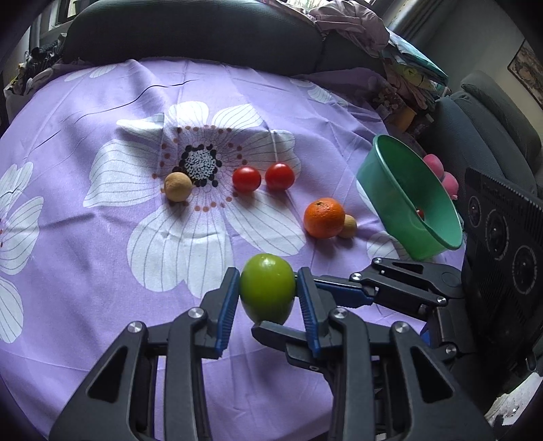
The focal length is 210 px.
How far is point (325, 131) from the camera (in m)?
0.338
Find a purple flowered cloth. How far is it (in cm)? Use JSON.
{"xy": [97, 253], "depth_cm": 10.5}
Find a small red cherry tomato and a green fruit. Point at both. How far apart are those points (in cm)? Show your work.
Small red cherry tomato: pixel (280, 175), depth ≈ 21.7 cm
Green fruit: pixel (266, 282), depth ≈ 10.5 cm
Difference in the image plane ≈ 8.2 cm
Depth difference = 21.7 − 10.5 = 11.2 cm
Total distance = √(difference in the image plane² + depth difference²) = √(8.2² + 11.2²) = 13.9 cm
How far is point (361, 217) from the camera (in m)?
0.232
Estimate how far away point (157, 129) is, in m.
0.177
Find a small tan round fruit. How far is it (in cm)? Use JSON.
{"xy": [178, 186], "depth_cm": 16.8}
